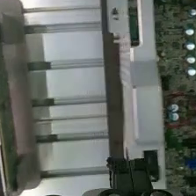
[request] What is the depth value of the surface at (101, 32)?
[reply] 37.5 centimeters
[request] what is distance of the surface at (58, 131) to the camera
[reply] 39.1 centimeters
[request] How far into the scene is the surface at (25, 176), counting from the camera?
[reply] 36.8 centimeters
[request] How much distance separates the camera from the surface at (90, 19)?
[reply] 37.4 centimeters
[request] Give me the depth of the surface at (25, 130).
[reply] 38.1 centimeters
